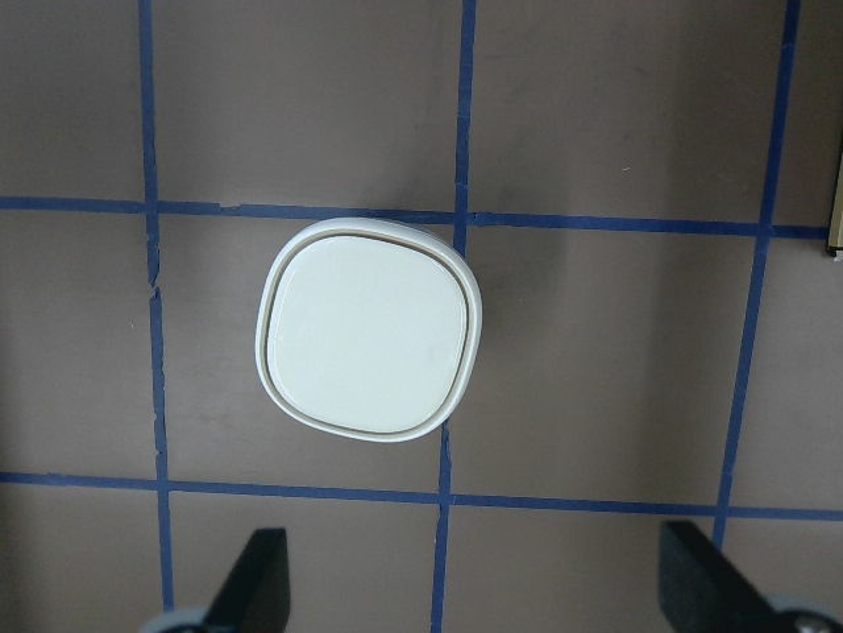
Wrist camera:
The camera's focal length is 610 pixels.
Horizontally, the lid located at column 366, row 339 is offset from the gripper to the left.
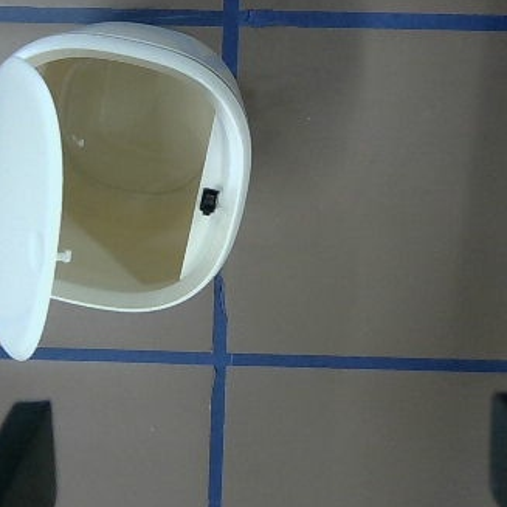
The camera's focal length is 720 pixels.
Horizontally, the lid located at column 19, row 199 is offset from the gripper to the left.
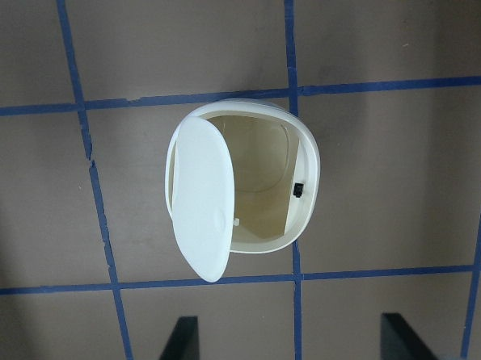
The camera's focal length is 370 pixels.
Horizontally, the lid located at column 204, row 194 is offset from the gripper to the left.
